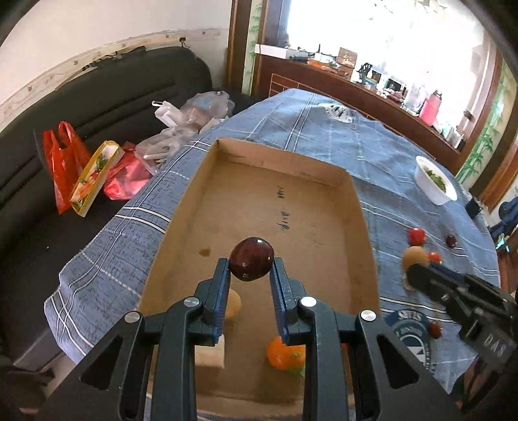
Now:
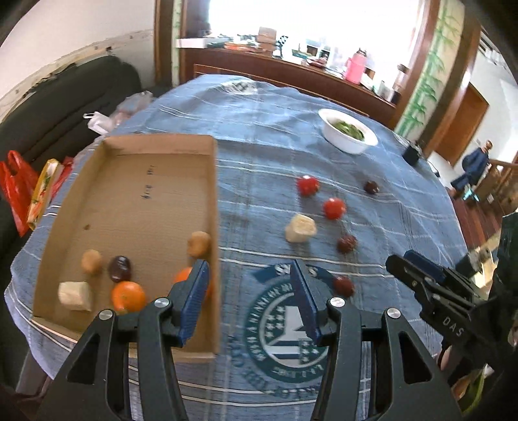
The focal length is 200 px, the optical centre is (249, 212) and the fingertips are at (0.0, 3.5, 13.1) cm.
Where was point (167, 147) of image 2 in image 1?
[293, 168]
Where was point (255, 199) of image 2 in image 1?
[381, 244]
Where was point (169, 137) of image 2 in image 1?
[296, 157]
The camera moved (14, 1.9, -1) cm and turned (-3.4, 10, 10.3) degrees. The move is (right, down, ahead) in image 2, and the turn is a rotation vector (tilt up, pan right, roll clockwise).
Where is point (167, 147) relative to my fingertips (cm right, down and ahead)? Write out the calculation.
Match in image 1: (293, 168)
Lens distortion: too large to triangulate
Estimated depth ≈ 30.1 cm
Right of the camera ≈ -13.5 cm
Down from the camera ≈ -10.7 cm
Offset = (right, down, depth) - fingertips = (-13.5, -10.7, 30.1) - (0.0, 3.5, 13.1) = (-13.5, -14.2, 17.0) cm
Would closing now pinch that exact spot? no
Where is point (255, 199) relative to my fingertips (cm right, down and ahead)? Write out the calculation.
Match in image 1: (381, 244)
Lens distortion: too large to triangulate
Estimated depth ≈ 27.9 cm
Right of the camera = (x - centre x) * depth / focal length = (255 - 249) * 27.9 / 200 = 0.8 cm
Down from the camera = (y - centre y) * depth / focal length = (199 - 212) * 27.9 / 200 = -1.8 cm
Offset = (right, down, depth) - fingertips = (0.8, -1.8, 27.9) - (0.0, 3.5, 13.1) = (0.8, -5.3, 14.8) cm
Would closing now pinch that exact spot? no
